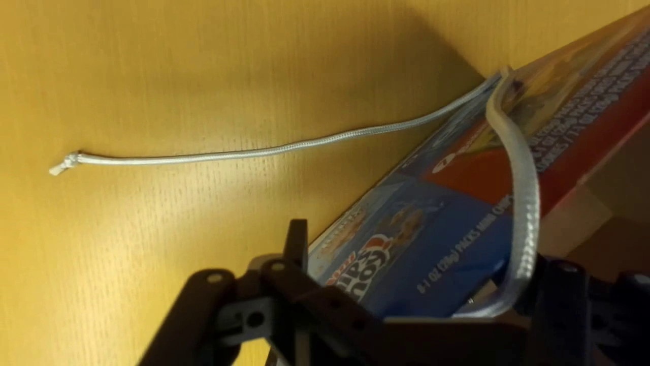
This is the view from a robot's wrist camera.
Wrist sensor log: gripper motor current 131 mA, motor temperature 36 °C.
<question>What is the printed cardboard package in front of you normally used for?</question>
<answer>It is normally used to hold packs of snacks.</answer>
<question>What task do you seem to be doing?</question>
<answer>I seem to be handling a white cord that hangs over the edge of a snack box.</answer>
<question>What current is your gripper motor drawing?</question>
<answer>My gripper motor is drawing 131 mA.</answer>
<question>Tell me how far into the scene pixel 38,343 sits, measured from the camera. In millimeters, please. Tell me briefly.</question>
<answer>The image puts pixel 38,343 at a depth of 339 mm.</answer>
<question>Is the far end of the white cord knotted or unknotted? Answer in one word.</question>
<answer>Knotted</answer>
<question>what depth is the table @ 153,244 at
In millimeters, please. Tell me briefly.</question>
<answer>The camera is separated from the table @ 153,244 by 331 mm.</answer>
